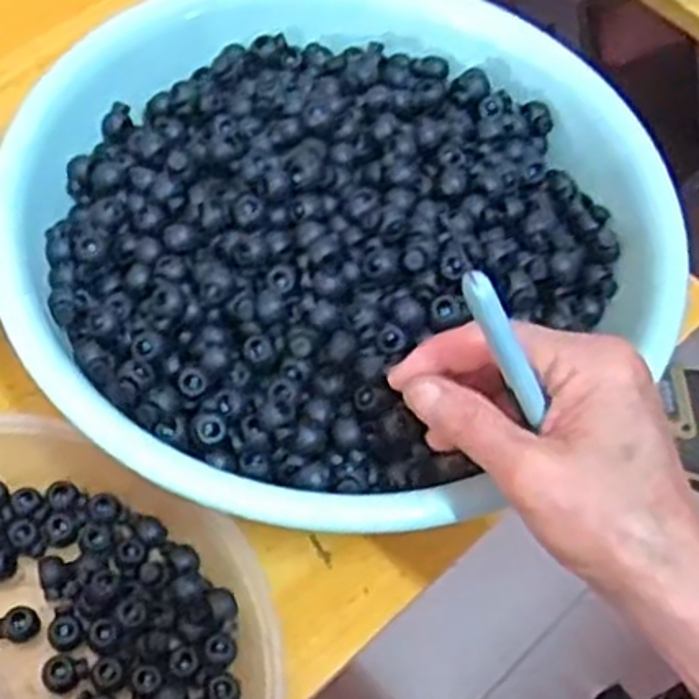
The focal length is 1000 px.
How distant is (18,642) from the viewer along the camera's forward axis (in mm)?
420

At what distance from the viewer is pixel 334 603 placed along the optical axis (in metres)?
0.460

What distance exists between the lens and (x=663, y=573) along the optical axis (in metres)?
0.323

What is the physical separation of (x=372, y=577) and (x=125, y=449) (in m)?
0.146

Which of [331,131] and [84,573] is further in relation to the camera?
[331,131]

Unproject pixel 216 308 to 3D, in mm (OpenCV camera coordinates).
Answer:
(-60, -18, 445)

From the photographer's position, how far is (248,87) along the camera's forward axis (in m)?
0.516

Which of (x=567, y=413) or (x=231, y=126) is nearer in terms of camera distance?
(x=567, y=413)

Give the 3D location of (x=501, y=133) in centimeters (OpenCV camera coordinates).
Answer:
(7.4, -10.6, 50.6)

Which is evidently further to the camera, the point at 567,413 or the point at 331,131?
the point at 331,131

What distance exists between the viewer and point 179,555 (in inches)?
17.47

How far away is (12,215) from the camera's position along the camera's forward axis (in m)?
0.428

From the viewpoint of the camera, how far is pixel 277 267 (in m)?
0.449

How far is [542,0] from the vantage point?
1.113 meters

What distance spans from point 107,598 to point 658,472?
0.770 feet

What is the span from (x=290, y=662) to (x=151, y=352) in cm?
15.7

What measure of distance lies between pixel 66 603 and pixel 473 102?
0.314 m

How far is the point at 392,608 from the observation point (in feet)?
1.521

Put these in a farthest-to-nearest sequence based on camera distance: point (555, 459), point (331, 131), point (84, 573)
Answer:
point (331, 131)
point (84, 573)
point (555, 459)

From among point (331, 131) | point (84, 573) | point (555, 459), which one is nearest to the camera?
point (555, 459)

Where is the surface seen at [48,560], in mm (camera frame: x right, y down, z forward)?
(-135, 95, 433)

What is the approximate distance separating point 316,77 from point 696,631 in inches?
12.95

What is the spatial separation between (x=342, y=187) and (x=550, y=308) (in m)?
0.112
